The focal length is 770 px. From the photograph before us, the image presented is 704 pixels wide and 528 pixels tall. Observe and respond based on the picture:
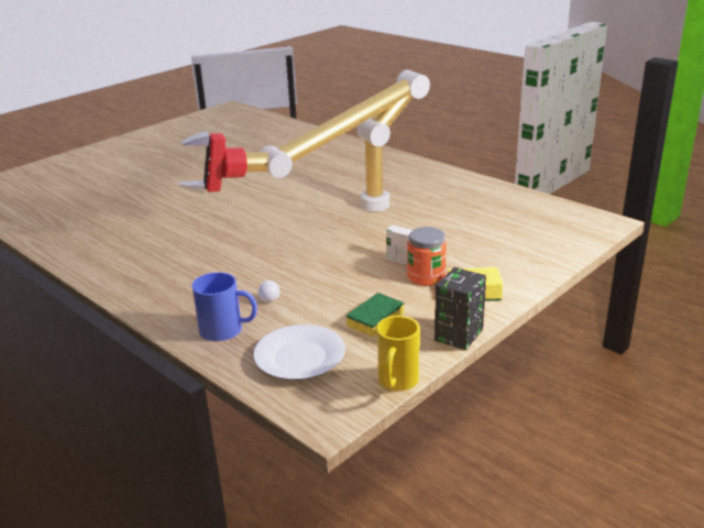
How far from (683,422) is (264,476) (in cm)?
129.2

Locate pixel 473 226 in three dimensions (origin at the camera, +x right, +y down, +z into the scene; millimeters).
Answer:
(282, -88, 1787)

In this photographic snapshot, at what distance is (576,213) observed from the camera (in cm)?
182.3

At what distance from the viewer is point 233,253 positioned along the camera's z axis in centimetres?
171.1

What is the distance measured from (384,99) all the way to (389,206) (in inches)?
10.81

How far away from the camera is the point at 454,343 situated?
4.489 ft

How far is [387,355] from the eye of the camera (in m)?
1.213

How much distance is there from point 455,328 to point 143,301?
633 mm

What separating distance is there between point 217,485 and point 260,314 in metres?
0.559

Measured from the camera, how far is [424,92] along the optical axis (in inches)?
70.88

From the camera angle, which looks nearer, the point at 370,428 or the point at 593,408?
the point at 370,428

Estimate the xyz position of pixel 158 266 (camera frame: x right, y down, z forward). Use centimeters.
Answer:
(-41.9, 0.6, 167.0)

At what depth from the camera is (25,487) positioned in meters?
1.670

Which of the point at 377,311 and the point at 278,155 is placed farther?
the point at 278,155

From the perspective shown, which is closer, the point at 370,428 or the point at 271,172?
the point at 370,428

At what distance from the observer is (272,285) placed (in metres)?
1.506

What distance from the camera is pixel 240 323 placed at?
143.7 centimetres
